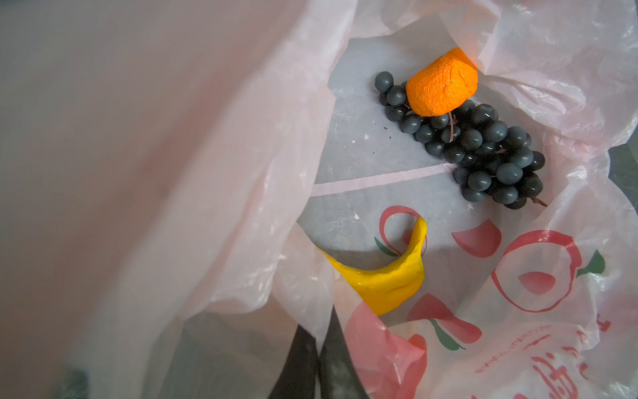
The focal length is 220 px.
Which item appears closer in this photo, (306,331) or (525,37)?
(306,331)

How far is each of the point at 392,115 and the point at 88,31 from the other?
10.74 inches

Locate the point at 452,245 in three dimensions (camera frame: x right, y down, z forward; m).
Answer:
(0.126, 0.045, 0.207)

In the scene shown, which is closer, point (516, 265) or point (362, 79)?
point (516, 265)

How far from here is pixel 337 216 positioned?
0.613 feet

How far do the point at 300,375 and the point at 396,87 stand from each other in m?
0.216

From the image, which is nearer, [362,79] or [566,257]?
[566,257]

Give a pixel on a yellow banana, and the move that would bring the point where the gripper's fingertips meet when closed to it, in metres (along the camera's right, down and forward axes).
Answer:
(390, 276), offset (0.056, 0.007, 0.073)

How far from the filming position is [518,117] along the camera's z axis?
0.705 ft

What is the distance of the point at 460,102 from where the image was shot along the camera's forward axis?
0.192 m

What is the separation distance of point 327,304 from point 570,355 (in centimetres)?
14.0

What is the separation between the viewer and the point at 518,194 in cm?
20.5

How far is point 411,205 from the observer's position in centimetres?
20.9

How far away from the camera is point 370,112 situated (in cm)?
22.6

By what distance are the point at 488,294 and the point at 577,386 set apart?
68 millimetres

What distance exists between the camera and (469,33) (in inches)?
6.29

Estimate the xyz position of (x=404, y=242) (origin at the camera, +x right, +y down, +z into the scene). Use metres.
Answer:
(0.077, 0.040, 0.196)

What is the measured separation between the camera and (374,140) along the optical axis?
0.218 m
